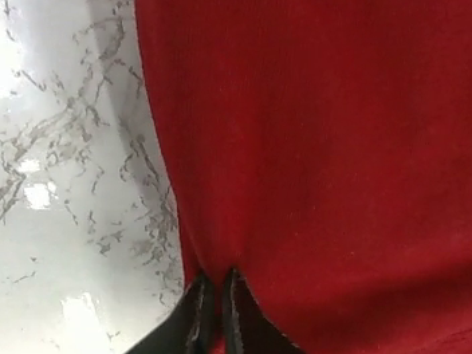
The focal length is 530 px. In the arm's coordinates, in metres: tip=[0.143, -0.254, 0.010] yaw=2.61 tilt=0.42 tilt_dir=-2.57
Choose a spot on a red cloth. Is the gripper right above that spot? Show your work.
Red cloth: pixel (394, 85)
Spot straight below the gripper: (216, 287)
Offset right in the picture ≈ 0.040 m
Offset up in the picture ≈ 0.057 m
Picture right, in the arm's axes = (cos(yaw), sin(yaw)) = (cos(2.61), sin(2.61)) = (-0.862, 0.507)
Picture up, in the arm's axes = (-sin(yaw), cos(yaw)) = (-0.507, -0.862)
Move = offset right × picture right + offset up × picture up = 0.040 × (-0.862, 0.507) + 0.057 × (-0.507, -0.862) = (-0.063, -0.029) m
New position = tip + move = (0.143, -0.254) + (-0.063, -0.029) = (0.080, -0.283) m
Distance to move = √((-0.063)² + (-0.029)²) = 0.069 m
Lined up (within 0.02 m)? 0.069 ≥ 0.02, so no
